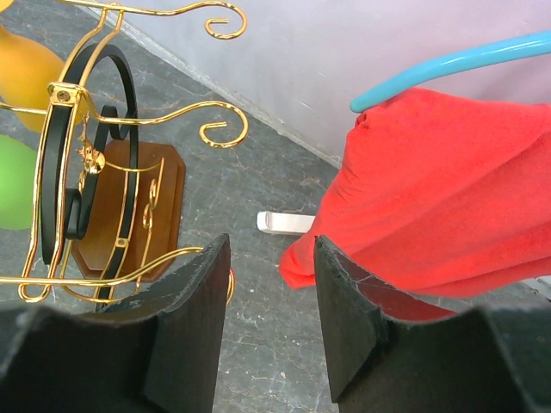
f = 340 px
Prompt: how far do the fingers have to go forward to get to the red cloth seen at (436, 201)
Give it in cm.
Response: 8.0 cm

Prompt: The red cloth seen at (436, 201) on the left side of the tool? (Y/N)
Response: N

